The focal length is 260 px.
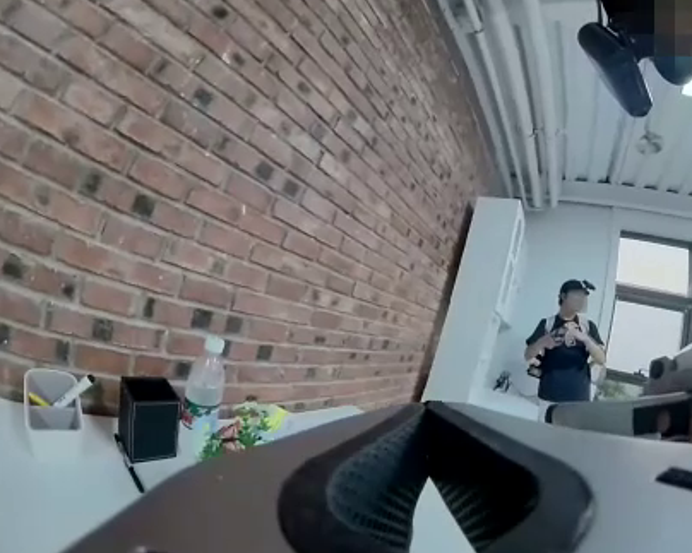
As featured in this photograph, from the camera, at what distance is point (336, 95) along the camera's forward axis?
0.58 m

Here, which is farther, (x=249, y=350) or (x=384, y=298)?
(x=384, y=298)

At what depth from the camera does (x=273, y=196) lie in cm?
56.5

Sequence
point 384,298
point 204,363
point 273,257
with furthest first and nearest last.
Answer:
1. point 384,298
2. point 273,257
3. point 204,363

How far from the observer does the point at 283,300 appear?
25.58 inches

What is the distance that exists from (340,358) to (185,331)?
1.541 ft

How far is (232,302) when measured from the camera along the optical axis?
0.56 metres

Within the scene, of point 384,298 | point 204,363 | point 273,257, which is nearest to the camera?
point 204,363

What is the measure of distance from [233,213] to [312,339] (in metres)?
0.40

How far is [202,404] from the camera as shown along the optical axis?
0.40m

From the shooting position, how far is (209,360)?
416 mm

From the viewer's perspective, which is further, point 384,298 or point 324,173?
point 384,298

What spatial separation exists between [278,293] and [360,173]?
0.39 meters

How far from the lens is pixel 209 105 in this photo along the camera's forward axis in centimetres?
42.3

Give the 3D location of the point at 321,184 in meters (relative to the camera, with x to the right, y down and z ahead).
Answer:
(-0.067, -0.228, 0.634)

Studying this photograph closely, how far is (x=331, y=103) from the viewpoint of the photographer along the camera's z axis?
0.58 meters

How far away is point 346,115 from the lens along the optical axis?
61.9cm

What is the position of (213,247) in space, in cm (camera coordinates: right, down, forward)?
(-26.4, -5.5, 51.0)

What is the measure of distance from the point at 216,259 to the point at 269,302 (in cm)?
16.1

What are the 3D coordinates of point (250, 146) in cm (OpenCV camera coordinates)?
(-20.2, -25.8, 50.0)

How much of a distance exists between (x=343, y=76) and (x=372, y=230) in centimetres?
44.3

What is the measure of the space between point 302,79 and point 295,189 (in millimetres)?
253
